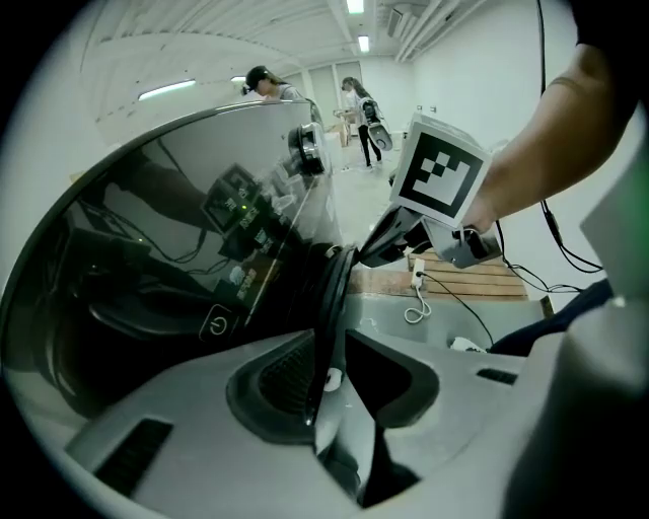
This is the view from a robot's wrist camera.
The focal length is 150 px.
### Camera distance of the point at (224, 245) in mm? Roughly is fine.
65

### Camera distance of the point at (399, 181) in mm? Roughly is fine.
102

### Camera distance of the point at (443, 336) in mm? Roughly is fine.
615

